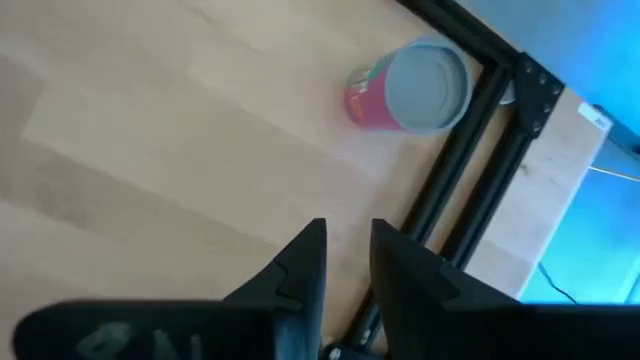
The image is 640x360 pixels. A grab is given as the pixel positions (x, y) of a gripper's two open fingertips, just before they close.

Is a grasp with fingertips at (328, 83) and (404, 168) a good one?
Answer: No

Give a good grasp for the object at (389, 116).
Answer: [[397, 33], [412, 146]]

